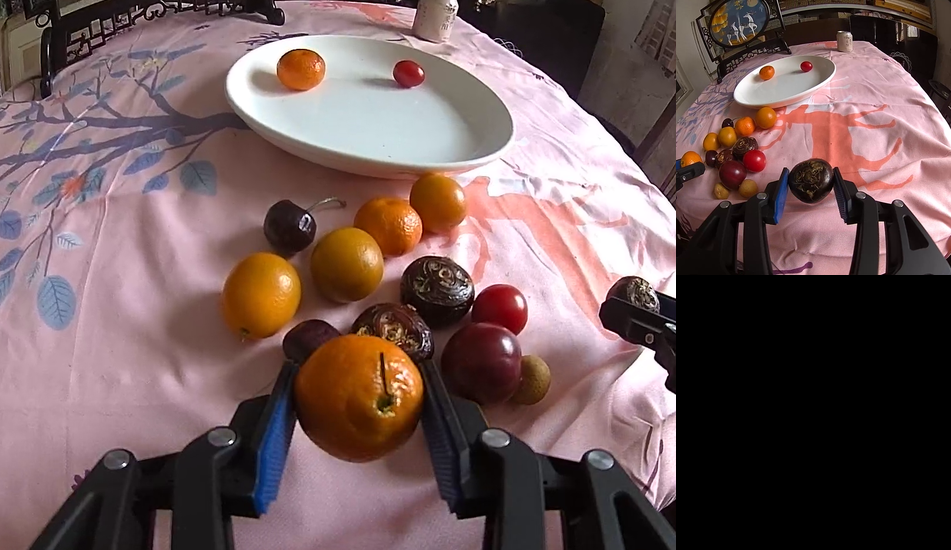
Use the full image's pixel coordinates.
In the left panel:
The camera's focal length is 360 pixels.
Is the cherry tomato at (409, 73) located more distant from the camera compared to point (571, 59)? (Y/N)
N.
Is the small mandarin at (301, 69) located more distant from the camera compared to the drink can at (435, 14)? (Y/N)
N.
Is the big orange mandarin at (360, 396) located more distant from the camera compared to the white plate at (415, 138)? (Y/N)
N.
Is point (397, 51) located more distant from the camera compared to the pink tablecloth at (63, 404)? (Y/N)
Y.
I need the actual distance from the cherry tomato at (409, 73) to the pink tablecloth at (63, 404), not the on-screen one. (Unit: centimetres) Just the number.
39.2
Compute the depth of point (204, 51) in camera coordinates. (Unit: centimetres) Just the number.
36.8
